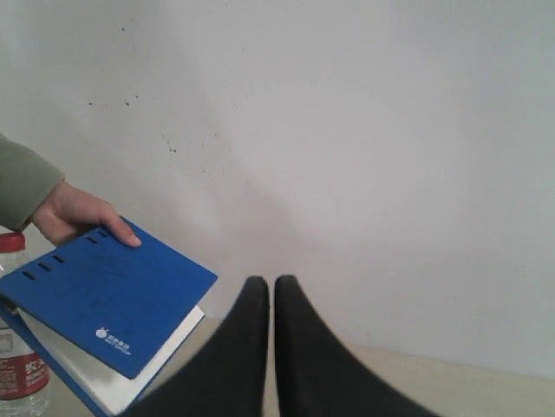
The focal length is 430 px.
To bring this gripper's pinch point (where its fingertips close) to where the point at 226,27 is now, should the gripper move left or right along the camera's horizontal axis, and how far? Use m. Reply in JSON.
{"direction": "left", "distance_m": 0.085}

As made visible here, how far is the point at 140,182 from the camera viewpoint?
857mm

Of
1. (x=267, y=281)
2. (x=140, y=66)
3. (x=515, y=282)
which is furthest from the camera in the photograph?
(x=140, y=66)

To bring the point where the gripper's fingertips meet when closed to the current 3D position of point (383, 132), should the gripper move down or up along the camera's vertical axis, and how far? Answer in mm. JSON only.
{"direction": "up", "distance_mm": 122}

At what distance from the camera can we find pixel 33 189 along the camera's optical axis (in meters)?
0.423

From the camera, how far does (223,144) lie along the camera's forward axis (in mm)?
774

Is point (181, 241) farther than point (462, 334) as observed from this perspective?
Yes

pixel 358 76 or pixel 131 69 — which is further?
pixel 131 69

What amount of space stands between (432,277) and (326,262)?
16.9 centimetres

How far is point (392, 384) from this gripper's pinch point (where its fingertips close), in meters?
0.573

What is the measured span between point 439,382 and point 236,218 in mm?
414

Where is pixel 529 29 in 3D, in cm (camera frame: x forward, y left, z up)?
(57.3, -33.6, 21.5)

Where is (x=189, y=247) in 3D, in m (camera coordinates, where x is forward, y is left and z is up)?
(0.834, 0.169, -0.110)

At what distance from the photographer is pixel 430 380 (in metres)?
0.622

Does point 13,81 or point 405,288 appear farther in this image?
point 13,81

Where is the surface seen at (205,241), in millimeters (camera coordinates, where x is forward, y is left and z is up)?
(818, 136, -96)

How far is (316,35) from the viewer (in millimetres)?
684

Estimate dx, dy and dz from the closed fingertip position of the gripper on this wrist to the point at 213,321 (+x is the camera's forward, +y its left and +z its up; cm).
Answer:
(70.1, 11.9, -21.7)

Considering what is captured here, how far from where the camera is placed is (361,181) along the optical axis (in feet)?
2.255

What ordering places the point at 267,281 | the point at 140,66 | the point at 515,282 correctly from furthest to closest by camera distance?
1. the point at 140,66
2. the point at 515,282
3. the point at 267,281

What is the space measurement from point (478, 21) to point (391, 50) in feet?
0.391

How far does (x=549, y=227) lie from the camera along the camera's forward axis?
596 millimetres

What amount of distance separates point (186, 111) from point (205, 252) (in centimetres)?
26.8

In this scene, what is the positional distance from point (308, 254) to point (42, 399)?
0.428 m

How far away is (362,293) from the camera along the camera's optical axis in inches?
28.10

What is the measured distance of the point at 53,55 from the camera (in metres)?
0.897

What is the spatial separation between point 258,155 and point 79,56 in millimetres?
440
